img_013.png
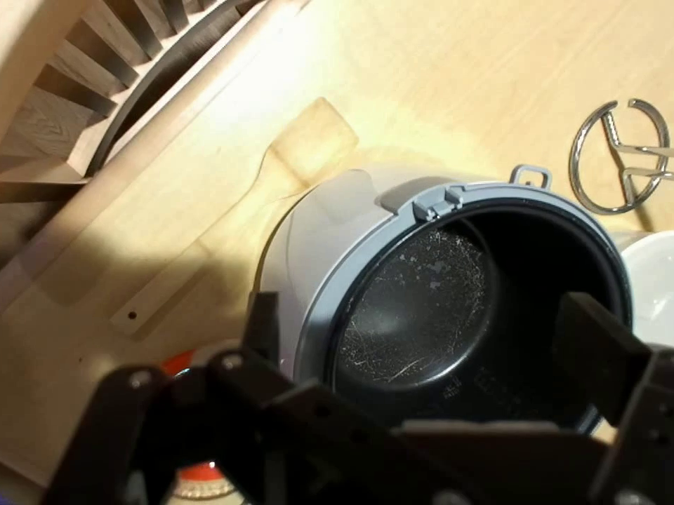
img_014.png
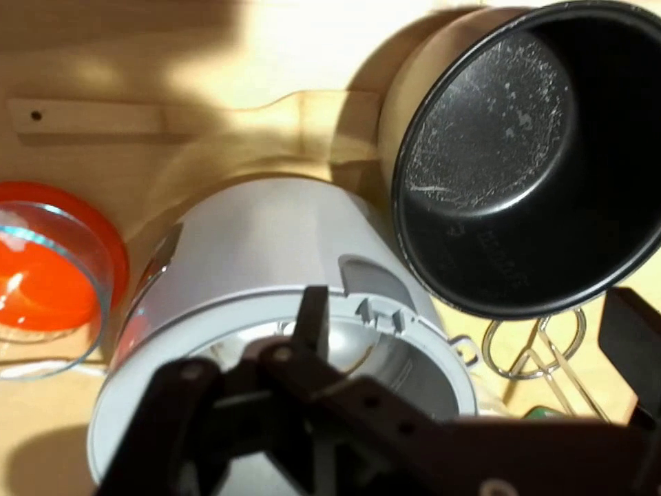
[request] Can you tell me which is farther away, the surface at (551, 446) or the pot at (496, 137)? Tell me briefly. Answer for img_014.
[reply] The pot at (496, 137) is further.
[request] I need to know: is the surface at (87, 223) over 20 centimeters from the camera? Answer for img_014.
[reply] yes
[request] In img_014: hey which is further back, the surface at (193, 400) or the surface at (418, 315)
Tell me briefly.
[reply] The more distant is the surface at (418, 315).
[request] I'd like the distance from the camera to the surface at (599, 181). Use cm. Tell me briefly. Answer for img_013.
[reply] 63.5 centimeters from the camera.
